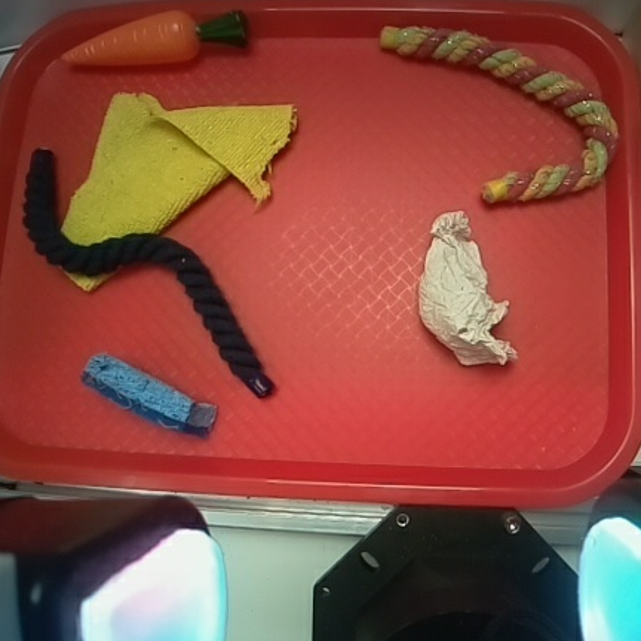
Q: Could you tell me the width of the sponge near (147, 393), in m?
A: 0.021 meters or so.
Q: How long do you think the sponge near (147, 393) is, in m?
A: Probably 0.075 meters.
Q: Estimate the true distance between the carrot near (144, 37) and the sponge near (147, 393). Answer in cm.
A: Roughly 21.8 centimeters in a straight line.
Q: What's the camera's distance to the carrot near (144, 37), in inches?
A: Roughly 11.2 inches from the viewpoint.
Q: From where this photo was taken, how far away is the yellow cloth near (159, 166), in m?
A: Estimated at 0.283 meters.
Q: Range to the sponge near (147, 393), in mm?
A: That's 256 millimeters.
